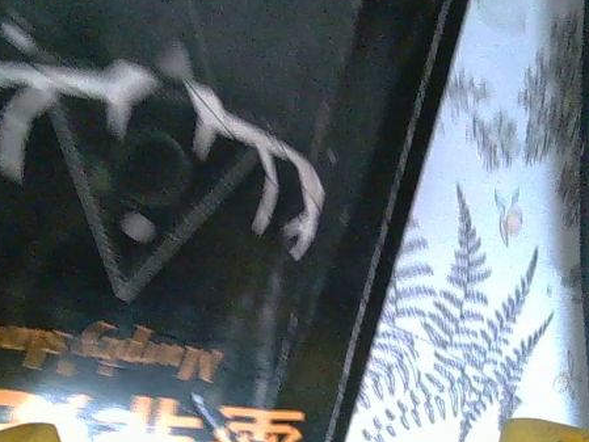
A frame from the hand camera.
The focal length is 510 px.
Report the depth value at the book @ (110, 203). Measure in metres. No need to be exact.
0.12 m
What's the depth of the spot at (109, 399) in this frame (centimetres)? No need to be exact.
12 cm
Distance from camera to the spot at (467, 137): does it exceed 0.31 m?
no
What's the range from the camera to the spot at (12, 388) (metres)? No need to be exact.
0.11 m
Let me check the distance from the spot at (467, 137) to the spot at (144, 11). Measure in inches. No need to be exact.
4 in
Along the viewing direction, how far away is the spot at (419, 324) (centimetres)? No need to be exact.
17 cm
